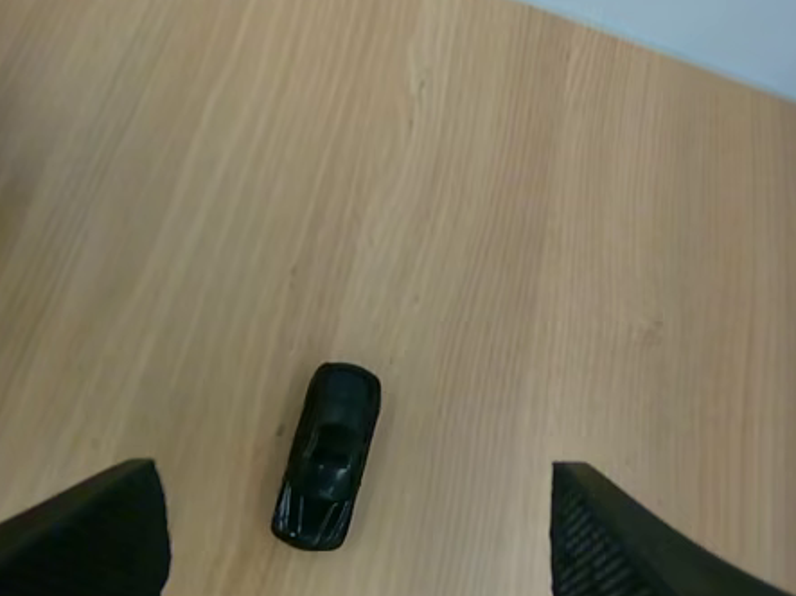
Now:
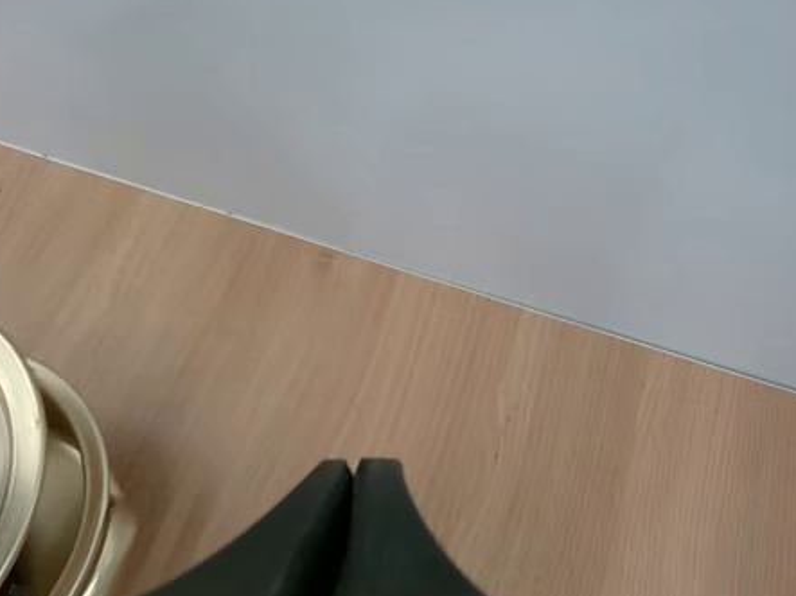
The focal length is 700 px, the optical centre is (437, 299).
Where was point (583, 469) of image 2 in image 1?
[511, 139]
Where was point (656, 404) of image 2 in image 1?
[584, 76]
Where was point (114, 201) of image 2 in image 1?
out of view
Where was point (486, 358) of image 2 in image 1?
[389, 17]
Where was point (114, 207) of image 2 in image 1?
out of view
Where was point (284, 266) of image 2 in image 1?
out of view
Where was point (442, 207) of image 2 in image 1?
out of view
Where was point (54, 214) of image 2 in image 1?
out of view
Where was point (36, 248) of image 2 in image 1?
out of view
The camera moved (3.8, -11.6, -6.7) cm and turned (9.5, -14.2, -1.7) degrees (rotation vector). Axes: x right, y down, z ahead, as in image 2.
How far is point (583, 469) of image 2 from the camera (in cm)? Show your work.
In image 1: (511, 139)
Lens distortion: small
Corrected for the turn = (511, 139) rotated by (-9.5, 14.2, 1.7) degrees = (695, 257)
Disparity in y = 257 − 469 = -212 px
Pixels from centre = 257 − 299 = -42 px
Depth = (focal length × move down − pixels from centre × move ahead) ÷ disparity = (700 × (-11.6) − (-42) × (-6.7)) ÷ (-212) = (-8120 − 281.4) ÷ (-212) = -8401.4 ÷ (-212) = 39.6 cm
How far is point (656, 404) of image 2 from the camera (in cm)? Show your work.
In image 1: (584, 76)
Lens distortion: small
Corrected for the turn = (584, 76) rotated by (-9.5, 14.2, 1.7) degrees = (775, 193)
Disparity in y = 193 − 404 = -211 px
Pixels from centre = 193 − 299 = -106 px
Depth = (focal length × move down − pixels from centre × move ahead) ÷ disparity = (700 × (-11.6) − (-106) × (-6.7)) ÷ (-211) = (-8120 − 710.2) ÷ (-211) = -8830.2 ÷ (-211) = 41.8 cm
